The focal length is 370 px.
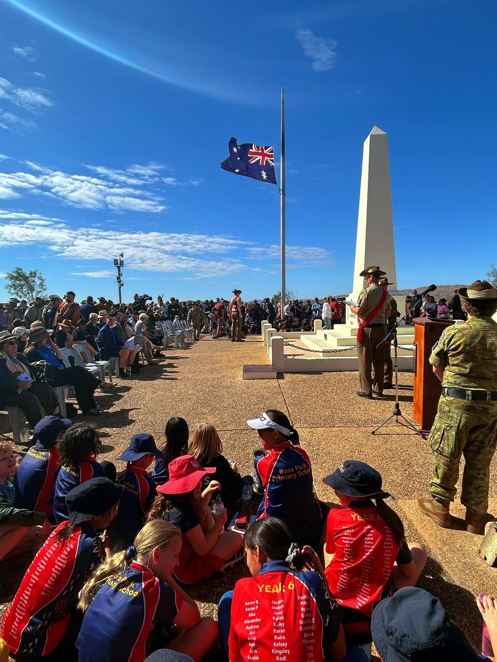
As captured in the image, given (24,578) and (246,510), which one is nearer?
(24,578)

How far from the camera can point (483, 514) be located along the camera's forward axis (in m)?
2.74

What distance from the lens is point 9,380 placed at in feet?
16.2

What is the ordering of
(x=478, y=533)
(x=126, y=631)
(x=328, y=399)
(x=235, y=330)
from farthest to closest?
(x=235, y=330)
(x=328, y=399)
(x=478, y=533)
(x=126, y=631)

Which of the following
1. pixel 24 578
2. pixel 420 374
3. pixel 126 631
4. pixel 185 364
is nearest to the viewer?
pixel 126 631

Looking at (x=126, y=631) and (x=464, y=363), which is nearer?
(x=126, y=631)

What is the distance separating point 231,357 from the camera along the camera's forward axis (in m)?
11.7

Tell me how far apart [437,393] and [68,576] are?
163 inches

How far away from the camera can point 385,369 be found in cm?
715

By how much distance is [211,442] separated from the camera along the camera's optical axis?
297 centimetres

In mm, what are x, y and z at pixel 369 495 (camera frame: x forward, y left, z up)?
(1883, -614, -839)

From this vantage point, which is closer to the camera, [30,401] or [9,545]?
[9,545]

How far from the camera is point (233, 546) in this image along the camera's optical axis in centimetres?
248

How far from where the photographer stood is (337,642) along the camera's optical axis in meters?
1.53

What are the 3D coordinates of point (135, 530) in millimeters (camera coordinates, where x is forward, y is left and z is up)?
(2713, 832, -1464)

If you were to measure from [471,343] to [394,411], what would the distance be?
281 centimetres

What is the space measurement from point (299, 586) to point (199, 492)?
1.04 meters

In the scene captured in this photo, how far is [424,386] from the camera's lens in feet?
14.6

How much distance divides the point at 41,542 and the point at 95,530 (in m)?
1.32

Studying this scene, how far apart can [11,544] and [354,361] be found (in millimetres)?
7309

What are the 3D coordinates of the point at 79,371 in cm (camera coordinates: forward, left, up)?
(611, 278, -67)

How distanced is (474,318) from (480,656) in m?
2.09

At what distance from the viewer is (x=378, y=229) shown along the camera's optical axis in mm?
11156
